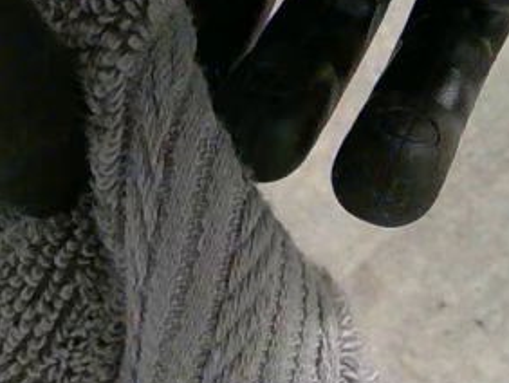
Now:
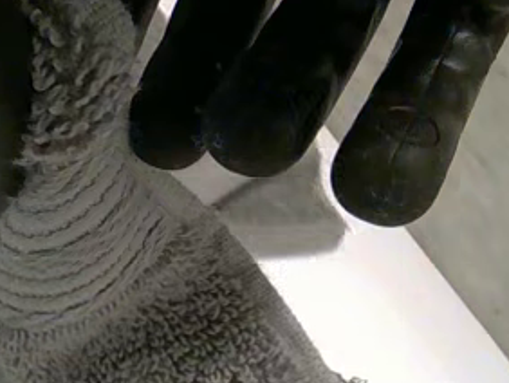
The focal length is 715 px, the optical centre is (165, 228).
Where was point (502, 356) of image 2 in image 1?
out of view
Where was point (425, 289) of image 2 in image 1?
out of view
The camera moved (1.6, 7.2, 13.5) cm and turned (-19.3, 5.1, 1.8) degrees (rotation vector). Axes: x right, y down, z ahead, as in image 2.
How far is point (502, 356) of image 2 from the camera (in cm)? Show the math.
Same point in image 1: out of view, so can't triangulate
Depth by eye ≈ 60.5 cm
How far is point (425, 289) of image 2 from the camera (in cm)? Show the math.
Same point in image 1: out of view, so can't triangulate
Depth by eye ≈ 56.0 cm
